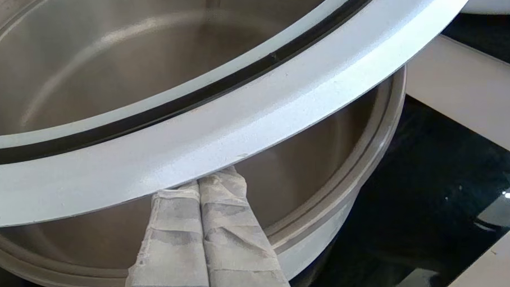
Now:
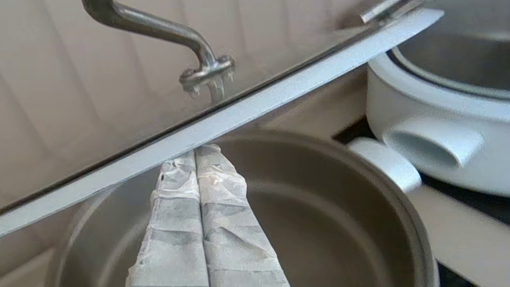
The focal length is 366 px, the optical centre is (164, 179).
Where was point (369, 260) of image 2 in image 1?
hidden
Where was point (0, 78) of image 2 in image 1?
out of view
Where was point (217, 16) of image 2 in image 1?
out of view
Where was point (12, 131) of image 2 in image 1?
out of view
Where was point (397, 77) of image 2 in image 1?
out of view
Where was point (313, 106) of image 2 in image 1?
out of view
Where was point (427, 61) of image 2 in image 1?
out of view
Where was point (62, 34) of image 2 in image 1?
out of view
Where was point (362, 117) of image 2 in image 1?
out of view
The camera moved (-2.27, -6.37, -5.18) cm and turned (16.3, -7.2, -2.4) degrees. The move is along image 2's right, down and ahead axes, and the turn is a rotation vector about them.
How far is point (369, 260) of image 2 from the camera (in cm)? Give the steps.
Match in image 1: hidden, so can't triangulate
Estimated depth ≈ 34.2 cm
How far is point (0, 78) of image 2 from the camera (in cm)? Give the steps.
Match in image 1: out of view, so can't triangulate
Estimated depth ≈ 41.4 cm
